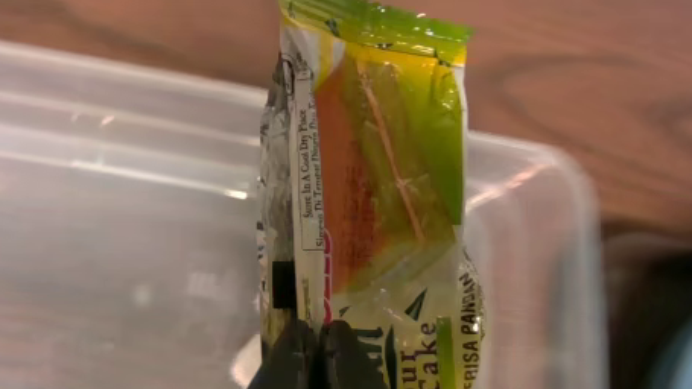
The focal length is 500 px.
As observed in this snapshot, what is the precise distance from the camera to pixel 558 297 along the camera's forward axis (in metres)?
0.273

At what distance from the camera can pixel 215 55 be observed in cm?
28.2

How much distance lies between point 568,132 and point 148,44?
0.255 meters

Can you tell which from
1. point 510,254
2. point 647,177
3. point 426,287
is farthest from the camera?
point 647,177

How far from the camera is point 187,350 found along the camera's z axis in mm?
234

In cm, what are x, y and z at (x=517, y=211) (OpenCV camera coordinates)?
(9.5, 0.9, 28.4)

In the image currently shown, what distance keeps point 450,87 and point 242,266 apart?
6.44 inches

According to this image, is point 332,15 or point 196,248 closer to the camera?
point 332,15

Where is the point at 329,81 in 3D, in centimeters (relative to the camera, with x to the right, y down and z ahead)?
(-0.4, -2.5, 10.7)

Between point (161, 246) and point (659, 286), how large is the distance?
267 millimetres

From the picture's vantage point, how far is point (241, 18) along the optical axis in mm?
292

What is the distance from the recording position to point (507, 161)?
29.1 cm

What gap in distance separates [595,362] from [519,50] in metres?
0.185

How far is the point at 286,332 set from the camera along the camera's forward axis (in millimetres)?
86

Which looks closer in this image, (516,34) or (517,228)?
(517,228)

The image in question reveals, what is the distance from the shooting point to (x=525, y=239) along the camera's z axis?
0.280m

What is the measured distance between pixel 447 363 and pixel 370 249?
3.0 cm

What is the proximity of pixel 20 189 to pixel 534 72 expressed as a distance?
0.994 feet

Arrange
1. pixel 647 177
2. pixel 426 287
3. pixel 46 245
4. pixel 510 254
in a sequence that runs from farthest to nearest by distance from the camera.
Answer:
pixel 647 177, pixel 510 254, pixel 46 245, pixel 426 287

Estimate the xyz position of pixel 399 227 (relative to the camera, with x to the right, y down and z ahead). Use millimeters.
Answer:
(11, 7, 108)

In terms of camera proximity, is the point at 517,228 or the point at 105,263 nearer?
the point at 105,263

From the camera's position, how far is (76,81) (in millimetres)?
263

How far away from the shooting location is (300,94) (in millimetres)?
103
